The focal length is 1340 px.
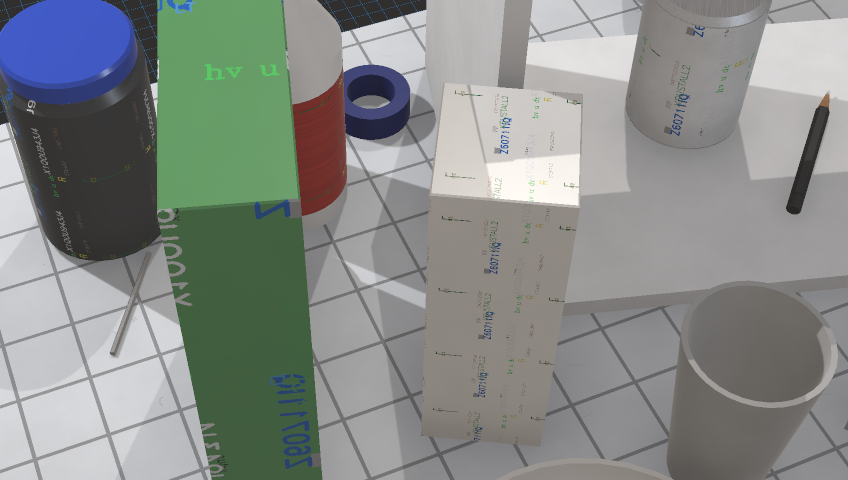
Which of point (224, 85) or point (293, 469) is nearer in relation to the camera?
point (224, 85)

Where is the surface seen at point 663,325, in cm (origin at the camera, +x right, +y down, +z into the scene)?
(14.0, 5.0, 78.3)

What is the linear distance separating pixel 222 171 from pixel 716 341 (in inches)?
12.24

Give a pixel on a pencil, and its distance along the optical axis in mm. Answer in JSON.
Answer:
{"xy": [808, 157], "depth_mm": 843}

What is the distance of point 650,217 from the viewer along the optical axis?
82.0cm

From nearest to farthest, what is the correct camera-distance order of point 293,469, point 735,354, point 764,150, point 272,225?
point 272,225, point 293,469, point 735,354, point 764,150

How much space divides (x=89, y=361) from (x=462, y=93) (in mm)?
286

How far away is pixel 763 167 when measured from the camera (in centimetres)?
84.9

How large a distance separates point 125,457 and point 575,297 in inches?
10.61

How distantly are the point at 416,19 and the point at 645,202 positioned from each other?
23.2cm

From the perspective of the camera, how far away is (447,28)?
0.79 meters

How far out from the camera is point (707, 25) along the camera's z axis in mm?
774

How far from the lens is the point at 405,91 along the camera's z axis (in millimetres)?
877

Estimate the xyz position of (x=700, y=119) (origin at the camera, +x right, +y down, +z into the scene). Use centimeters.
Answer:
(17.2, -7.5, 83.1)

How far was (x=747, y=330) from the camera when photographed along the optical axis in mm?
681

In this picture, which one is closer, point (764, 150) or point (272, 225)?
point (272, 225)

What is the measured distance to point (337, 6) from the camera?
2.30m

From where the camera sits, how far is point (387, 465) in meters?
0.72

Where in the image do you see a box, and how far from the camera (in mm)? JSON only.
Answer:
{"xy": [498, 259], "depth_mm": 608}
